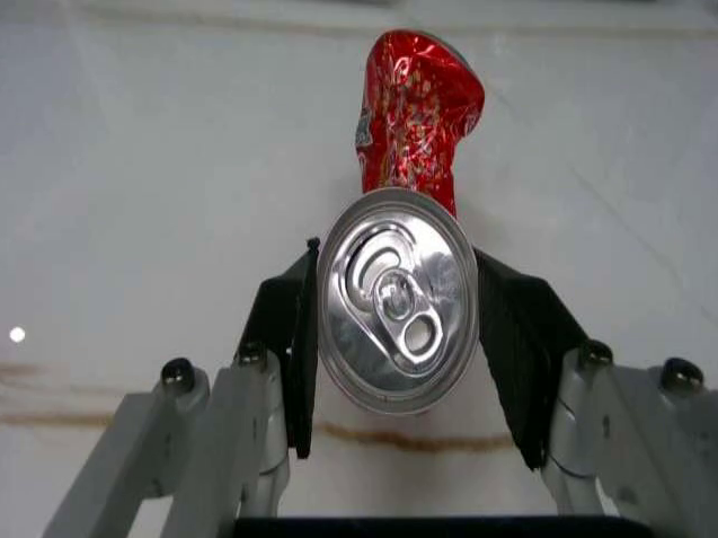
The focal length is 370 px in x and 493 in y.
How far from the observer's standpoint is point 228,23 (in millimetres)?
396

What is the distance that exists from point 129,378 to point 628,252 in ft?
0.856

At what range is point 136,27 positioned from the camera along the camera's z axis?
0.406 metres

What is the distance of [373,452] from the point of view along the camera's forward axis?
0.148 meters

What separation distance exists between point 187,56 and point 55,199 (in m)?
0.166

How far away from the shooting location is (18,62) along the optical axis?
37.2 cm

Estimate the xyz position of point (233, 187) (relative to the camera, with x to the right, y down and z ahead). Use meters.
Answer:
(-0.083, -0.041, 0.243)

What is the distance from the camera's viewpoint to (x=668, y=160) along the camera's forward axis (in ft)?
0.769

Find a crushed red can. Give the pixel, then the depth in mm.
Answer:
(411, 168), 150 mm

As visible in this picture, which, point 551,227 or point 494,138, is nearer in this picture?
point 551,227

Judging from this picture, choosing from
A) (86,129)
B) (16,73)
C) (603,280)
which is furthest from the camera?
(16,73)

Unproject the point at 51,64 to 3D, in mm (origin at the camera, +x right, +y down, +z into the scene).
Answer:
(-312, -155, 365)

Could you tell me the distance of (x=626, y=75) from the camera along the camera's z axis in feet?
0.965

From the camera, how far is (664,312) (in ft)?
0.574

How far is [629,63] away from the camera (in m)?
0.304

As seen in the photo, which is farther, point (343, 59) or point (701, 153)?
point (343, 59)

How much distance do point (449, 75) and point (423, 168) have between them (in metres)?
0.030

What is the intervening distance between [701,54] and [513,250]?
25.8 centimetres
